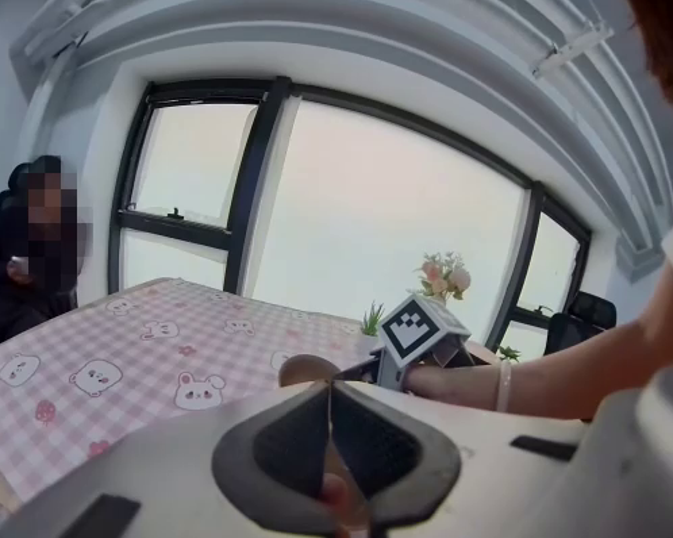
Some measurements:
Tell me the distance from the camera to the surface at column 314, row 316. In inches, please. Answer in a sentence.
Along the camera's viewing axis, the surface at column 314, row 316 is 27.1 inches out.

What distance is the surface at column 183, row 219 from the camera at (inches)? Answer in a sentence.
In this image, the depth of the surface at column 183, row 219 is roughly 39.0 inches.

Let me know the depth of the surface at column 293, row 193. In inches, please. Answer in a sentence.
The distance from the camera to the surface at column 293, row 193 is 40.5 inches.

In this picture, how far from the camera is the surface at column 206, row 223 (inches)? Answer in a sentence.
Relative to the camera, the surface at column 206, row 223 sits at a depth of 39.9 inches.

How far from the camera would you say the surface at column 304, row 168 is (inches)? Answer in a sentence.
Measured from the camera, the surface at column 304, row 168 is 39.7 inches away.

